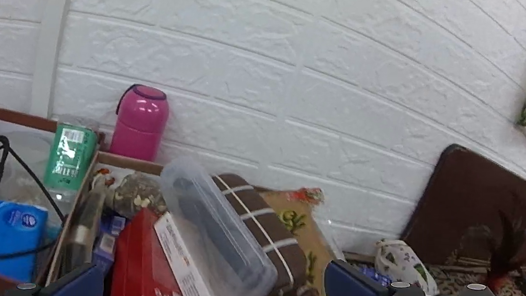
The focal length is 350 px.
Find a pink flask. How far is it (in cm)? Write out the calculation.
Location: (139, 124)
Opposite edges: (116, 116), (165, 128)
Apparent size = sqrt((165 - 116)**2 + (128 - 116)**2) = 50 px
True size ~ 6.3 cm
Depth = focal length * true size / apparent size = 350 * 6.3 / 50 = 44.1 cm
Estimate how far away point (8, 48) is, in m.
0.406
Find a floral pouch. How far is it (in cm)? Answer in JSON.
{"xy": [403, 261], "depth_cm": 51.1}
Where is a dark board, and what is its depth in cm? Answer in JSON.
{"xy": [483, 200], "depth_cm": 57.3}
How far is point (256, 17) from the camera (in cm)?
42.4
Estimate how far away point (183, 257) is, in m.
0.260
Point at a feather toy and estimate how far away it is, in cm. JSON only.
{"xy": [506, 252], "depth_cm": 47.9}
